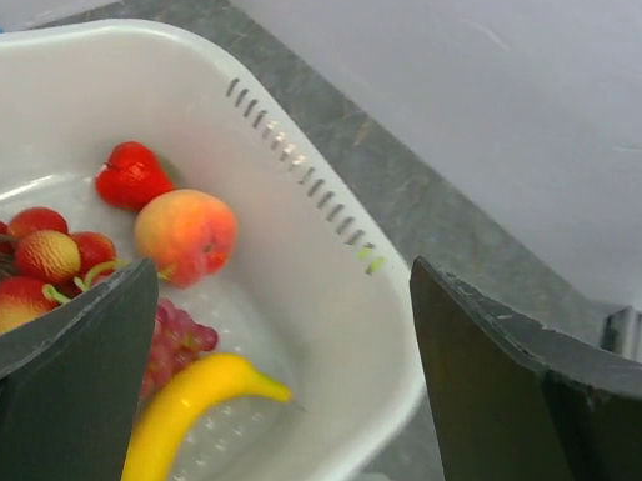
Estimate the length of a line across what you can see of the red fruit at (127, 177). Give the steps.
Real size ≈ 5.5 cm
Opposite edges: (100, 194), (158, 160)
Size in pixels = sqrt((158 - 100)^2 + (194 - 160)^2) = 67 px
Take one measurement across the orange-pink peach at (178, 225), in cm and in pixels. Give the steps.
Real size ≈ 7.8 cm
Opposite edges: (153, 200), (220, 267)
Size in pixels = sqrt((220 - 153)^2 + (267 - 200)^2) = 95 px
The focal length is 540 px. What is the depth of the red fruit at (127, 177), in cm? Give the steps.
Distance from the camera = focal length * real size / size in pixels = 540 * 5.5 / 67 = 44.3 cm
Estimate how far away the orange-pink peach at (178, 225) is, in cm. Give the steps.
Distance from the camera = focal length * real size / size in pixels = 540 * 7.8 / 95 = 44.3 cm
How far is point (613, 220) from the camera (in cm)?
65.7
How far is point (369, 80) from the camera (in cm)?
74.1
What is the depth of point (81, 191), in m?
0.47
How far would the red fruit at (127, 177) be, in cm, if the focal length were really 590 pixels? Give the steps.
Distance from the camera = focal length * real size / size in pixels = 590 * 5.5 / 67 = 48.4 cm
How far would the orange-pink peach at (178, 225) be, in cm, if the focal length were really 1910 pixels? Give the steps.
Distance from the camera = focal length * real size / size in pixels = 1910 * 7.8 / 95 = 156.8 cm
